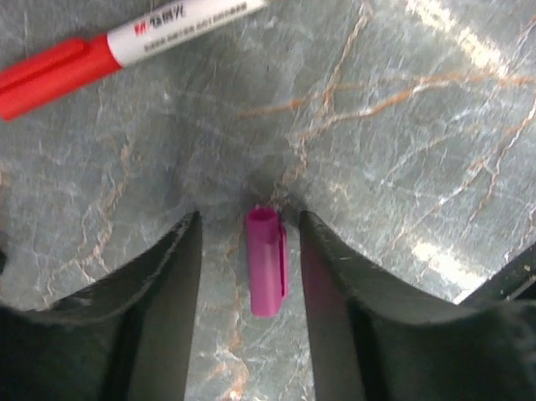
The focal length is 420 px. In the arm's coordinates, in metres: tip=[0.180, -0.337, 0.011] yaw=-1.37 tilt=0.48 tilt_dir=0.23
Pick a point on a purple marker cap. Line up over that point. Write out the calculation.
Purple marker cap: pixel (268, 256)
Where the gripper would land: (250, 222)
Offset right in the image ~ 0.007 m
Offset up in the image ~ -0.011 m
Image right, in the arm's axes = (cos(yaw), sin(yaw)) = (cos(-1.37), sin(-1.37)) = (0.199, -0.980)
Image up, in the arm's axes = (-sin(yaw), cos(yaw)) = (0.980, 0.199)
Move = offset right * image right + offset up * image up = 0.007 * (0.199, -0.980) + (-0.011) * (0.980, 0.199) = (-0.009, -0.009) m
Target = tip + move = (0.180, -0.337) + (-0.009, -0.009) = (0.171, -0.346) m
Length of the move = sqrt((-0.009)**2 + (-0.009)**2) = 0.013 m
Lined up before the move (within 0.02 m)? 0.013 < 0.02, so yes
